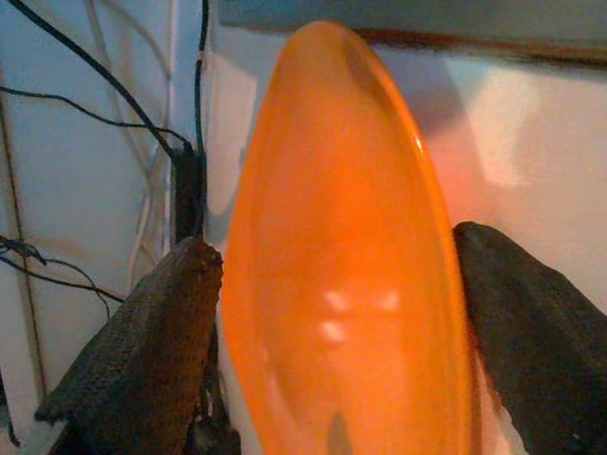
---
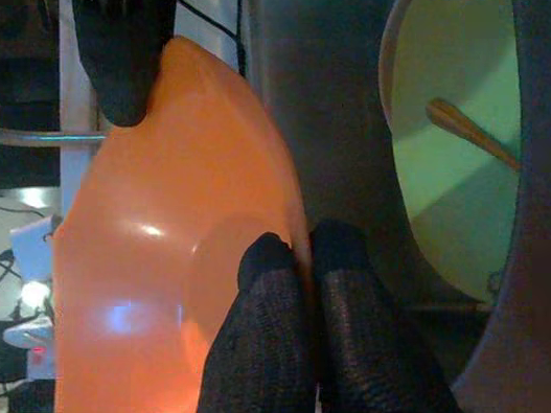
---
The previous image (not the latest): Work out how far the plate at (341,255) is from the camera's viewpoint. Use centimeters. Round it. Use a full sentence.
By my estimate, the plate at (341,255) is 17 centimetres from the camera.
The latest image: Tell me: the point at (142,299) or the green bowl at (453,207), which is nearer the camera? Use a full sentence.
In the depth comparison of the point at (142,299) and the green bowl at (453,207), the closer one is the point at (142,299).
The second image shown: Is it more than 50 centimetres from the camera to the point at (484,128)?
no
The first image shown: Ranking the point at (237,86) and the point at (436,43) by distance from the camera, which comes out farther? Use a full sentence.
Comparing the point at (237,86) with the point at (436,43), the object at greater depth is the point at (237,86).
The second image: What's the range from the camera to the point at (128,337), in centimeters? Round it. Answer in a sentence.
The distance between the camera and the point at (128,337) comes out to 22 centimetres.
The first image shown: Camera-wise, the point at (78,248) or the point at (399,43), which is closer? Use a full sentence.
Looking at the point at (78,248) and the point at (399,43), what sits nearer the lens is the point at (399,43).
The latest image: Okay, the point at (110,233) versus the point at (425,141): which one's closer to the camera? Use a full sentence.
Between the point at (110,233) and the point at (425,141), the one more in the foreground is the point at (110,233).
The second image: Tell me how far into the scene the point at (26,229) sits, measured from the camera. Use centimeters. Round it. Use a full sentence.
From the lens, the point at (26,229) is about 48 centimetres away.
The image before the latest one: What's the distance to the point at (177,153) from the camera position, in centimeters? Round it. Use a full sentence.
The point at (177,153) appears at a camera distance of 44 centimetres.
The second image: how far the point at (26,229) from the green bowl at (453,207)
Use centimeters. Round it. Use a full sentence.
As the crow flies, the point at (26,229) to the green bowl at (453,207) is 45 centimetres.
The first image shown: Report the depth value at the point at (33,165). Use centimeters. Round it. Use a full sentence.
The distance from the camera to the point at (33,165) is 41 centimetres.
